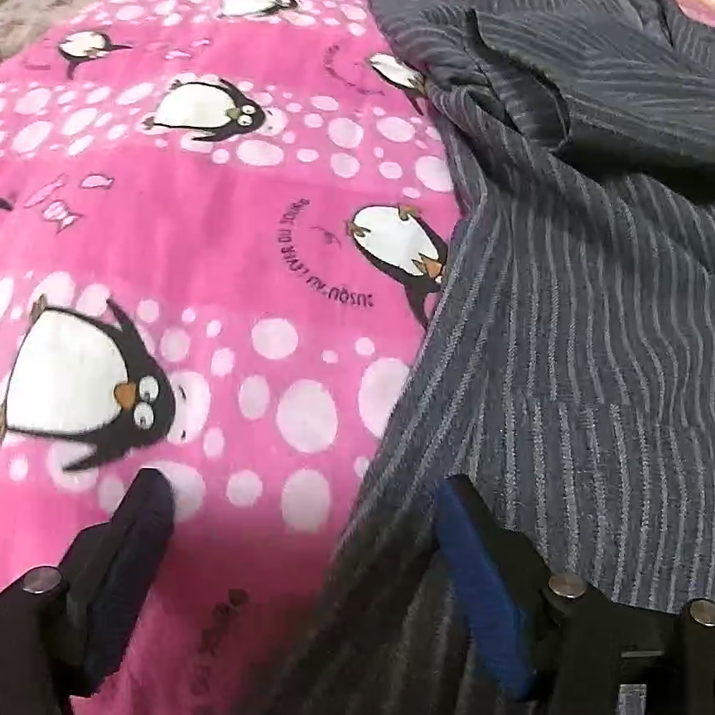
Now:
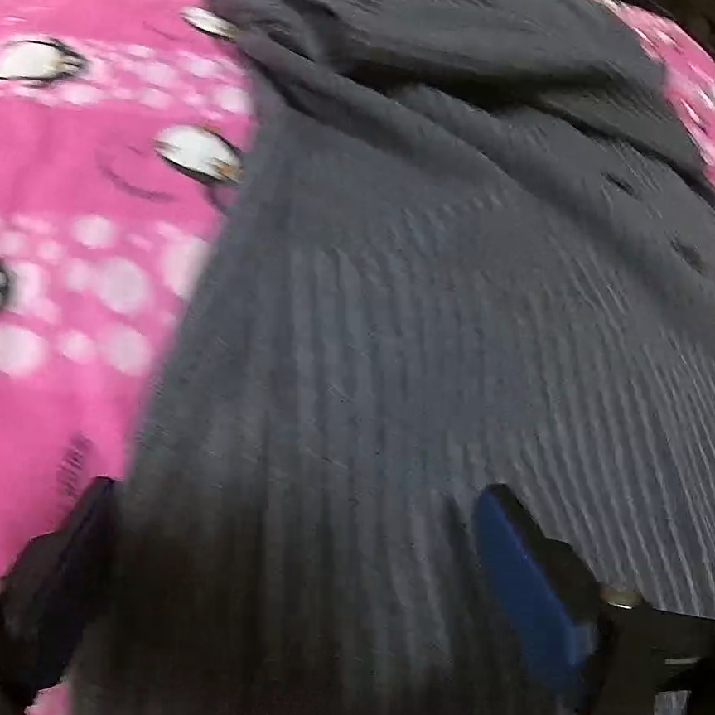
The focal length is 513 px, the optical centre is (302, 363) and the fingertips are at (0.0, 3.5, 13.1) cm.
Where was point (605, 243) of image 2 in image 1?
out of view
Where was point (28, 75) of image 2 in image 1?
[196, 124]
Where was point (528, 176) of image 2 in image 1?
out of view
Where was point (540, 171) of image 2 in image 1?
out of view
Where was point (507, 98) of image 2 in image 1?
out of view
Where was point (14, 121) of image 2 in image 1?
[179, 181]
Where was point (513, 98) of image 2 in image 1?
out of view
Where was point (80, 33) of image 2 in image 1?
[255, 77]
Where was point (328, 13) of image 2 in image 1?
[535, 76]
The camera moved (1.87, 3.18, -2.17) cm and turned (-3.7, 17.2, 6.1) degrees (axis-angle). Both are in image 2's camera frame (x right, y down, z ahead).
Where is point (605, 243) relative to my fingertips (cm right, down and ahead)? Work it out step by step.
Same point in image 1: out of view, so can't triangulate
Depth by eye: about 20.9 cm
Right of the camera: about 14.4 cm
Down from the camera: about -5.7 cm
From the fingertips = (right, down, depth) - fingertips = (14.4, -5.7, 20.9) - (0.0, 3.5, 13.1) = (14.4, -9.2, 7.8) cm
Between the fingers? no
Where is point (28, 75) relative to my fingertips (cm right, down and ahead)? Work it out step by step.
Same point in image 1: (196, 124)
Lens distortion: too large to triangulate
Depth by eye: about 19.1 cm
Right of the camera: about -13.1 cm
Down from the camera: about -13.8 cm
From the fingertips = (right, down, depth) - fingertips = (-13.1, -13.8, 19.1) - (0.0, 3.5, 13.1) = (-13.1, -17.3, 6.0) cm
Between the fingers? no
